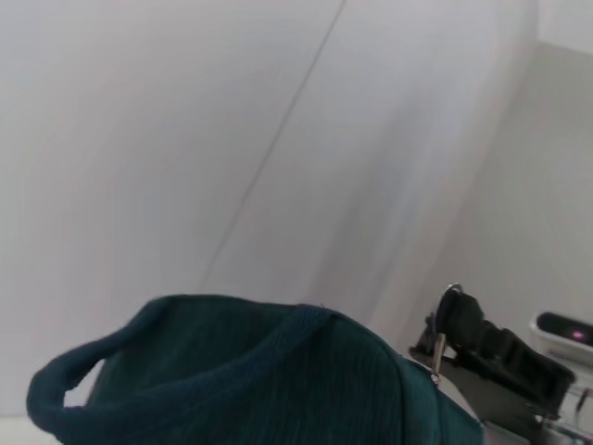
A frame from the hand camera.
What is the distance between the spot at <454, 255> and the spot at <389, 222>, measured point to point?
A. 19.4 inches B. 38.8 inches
A
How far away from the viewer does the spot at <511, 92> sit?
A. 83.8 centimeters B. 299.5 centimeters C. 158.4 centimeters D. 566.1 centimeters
C
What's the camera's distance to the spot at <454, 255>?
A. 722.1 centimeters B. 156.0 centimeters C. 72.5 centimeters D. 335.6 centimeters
B
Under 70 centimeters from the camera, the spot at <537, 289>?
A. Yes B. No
B
